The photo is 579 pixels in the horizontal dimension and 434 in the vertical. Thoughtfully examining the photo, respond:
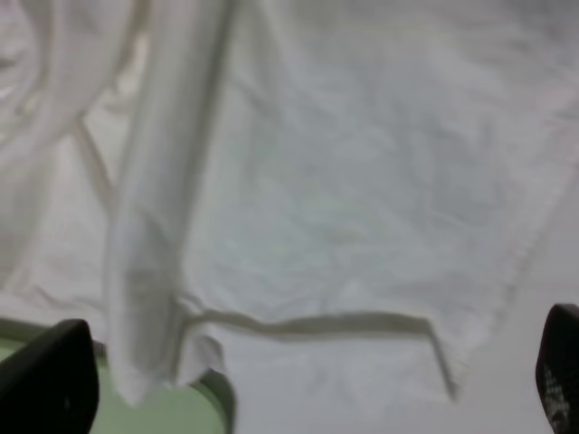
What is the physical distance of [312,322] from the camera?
297 millimetres

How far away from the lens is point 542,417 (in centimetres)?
31.1

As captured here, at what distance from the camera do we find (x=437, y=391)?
0.31 metres

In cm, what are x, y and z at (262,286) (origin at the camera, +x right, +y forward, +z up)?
(-1.7, 29.0, -3.5)

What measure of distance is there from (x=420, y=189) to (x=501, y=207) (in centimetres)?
4.0

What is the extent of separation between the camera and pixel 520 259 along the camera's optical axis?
10.87 inches

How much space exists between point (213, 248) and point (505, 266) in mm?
148

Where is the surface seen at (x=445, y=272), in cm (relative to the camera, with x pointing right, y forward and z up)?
(7.7, 28.1, -2.7)

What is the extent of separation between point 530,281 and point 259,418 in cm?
17.0

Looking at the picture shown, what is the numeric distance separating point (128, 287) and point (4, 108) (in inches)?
4.00

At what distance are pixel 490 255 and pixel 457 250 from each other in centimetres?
1.7

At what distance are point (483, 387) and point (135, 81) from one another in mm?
242

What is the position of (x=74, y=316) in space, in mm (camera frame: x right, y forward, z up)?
(-121, 304, -53)

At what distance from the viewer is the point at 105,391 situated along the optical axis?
0.32 m

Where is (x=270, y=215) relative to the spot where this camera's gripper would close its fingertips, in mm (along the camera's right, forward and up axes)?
(-15, 151, 33)

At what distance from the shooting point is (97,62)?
0.819 ft

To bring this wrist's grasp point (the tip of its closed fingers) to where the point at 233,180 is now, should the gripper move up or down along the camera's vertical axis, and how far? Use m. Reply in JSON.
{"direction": "up", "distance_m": 0.050}

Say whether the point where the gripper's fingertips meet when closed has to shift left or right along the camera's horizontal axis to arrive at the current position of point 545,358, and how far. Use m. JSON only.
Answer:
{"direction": "right", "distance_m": 0.051}

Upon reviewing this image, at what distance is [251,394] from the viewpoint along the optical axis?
0.32 meters

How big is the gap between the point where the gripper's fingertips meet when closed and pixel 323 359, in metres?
0.19

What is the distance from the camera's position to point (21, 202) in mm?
279

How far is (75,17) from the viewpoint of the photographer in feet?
0.79
